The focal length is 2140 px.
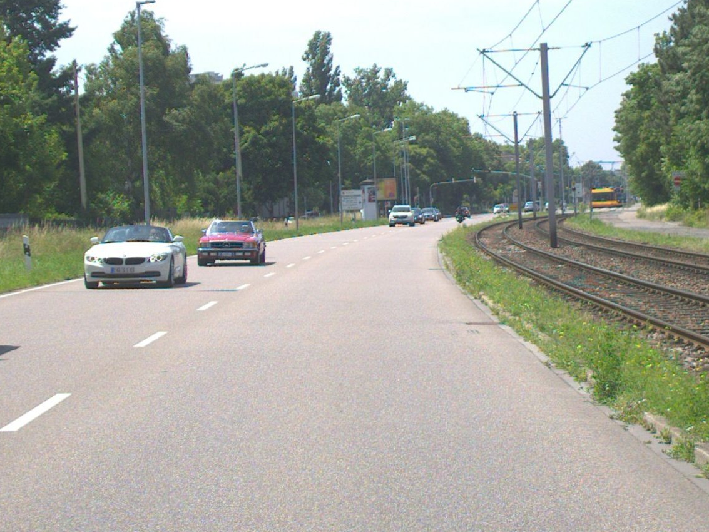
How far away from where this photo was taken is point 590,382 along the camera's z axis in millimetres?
17839

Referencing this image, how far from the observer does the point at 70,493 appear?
36.7 ft

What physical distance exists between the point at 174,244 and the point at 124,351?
858 inches

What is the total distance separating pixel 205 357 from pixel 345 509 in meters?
10.3

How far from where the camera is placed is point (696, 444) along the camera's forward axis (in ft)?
42.2

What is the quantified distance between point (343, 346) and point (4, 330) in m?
4.48

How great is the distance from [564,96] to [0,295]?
183 ft

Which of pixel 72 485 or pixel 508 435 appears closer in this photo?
pixel 72 485

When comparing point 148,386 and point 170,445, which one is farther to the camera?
point 148,386

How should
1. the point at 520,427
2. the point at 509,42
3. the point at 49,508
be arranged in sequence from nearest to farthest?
the point at 49,508
the point at 520,427
the point at 509,42

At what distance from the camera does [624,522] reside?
10.2 meters

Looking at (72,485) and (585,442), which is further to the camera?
(585,442)

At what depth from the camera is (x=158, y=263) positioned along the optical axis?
4315 centimetres

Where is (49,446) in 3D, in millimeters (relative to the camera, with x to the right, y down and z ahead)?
(-1900, 1117, 13413)

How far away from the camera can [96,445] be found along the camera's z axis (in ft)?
44.1

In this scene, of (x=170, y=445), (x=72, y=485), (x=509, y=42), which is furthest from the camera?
(x=509, y=42)

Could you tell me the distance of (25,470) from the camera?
478 inches

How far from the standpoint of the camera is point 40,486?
11427 mm

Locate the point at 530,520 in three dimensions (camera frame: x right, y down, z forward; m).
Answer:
(0.84, 1.21, 10.26)

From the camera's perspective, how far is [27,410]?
15.7 metres

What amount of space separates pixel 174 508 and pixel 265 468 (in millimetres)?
1546

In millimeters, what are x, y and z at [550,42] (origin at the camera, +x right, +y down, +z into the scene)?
(7130, -8082, 77908)

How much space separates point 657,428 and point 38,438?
13.5 feet
